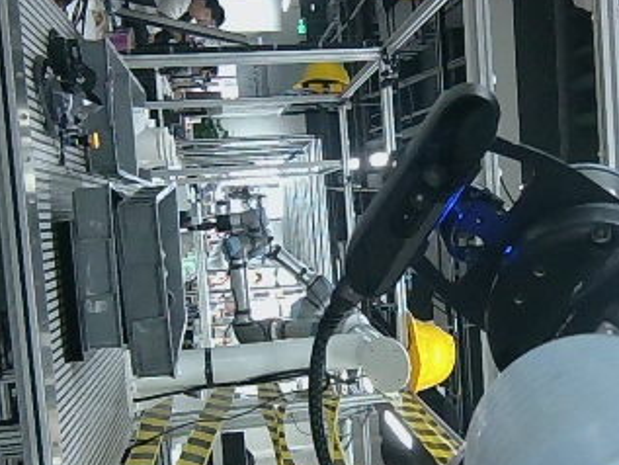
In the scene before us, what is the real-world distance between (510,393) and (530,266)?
0.125 metres

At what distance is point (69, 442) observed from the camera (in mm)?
1864

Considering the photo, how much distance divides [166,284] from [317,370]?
1628 mm

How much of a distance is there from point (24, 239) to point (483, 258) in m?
1.532

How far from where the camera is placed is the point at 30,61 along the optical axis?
6.094ft

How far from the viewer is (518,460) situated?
148mm

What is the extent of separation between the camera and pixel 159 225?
1.975m

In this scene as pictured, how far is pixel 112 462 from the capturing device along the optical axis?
7.788 ft

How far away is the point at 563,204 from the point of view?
1.112 ft

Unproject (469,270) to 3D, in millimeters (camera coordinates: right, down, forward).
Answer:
(59, 14, 328)

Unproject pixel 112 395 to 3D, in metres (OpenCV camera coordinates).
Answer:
(-0.522, 0.436, 2.467)

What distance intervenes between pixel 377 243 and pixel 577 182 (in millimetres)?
82

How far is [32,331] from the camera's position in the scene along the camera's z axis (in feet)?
5.706

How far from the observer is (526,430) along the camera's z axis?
15.5 centimetres

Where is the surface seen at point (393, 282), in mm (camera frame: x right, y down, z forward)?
(32, 19, 340)

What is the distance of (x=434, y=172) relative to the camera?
1.061ft
